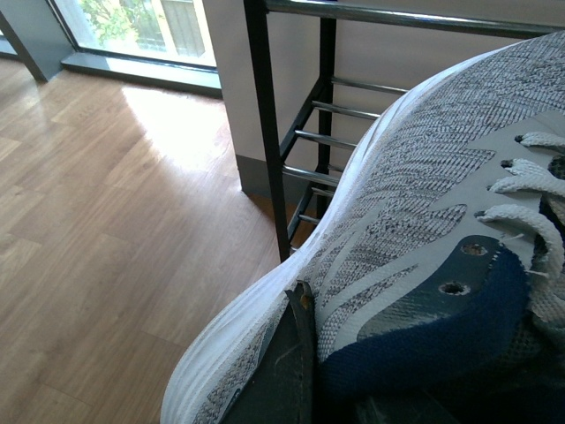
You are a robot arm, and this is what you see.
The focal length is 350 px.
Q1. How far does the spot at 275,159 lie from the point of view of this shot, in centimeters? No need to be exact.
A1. Maybe 44 cm.

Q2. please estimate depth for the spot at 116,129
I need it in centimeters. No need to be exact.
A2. Looks like 113 cm.

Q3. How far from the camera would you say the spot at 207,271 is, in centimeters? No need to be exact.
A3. Depth: 76 cm.

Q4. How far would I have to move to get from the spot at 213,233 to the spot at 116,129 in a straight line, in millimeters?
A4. About 580 mm.

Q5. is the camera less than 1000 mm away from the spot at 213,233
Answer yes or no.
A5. Yes

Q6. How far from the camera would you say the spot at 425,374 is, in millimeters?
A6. That's 66 mm.

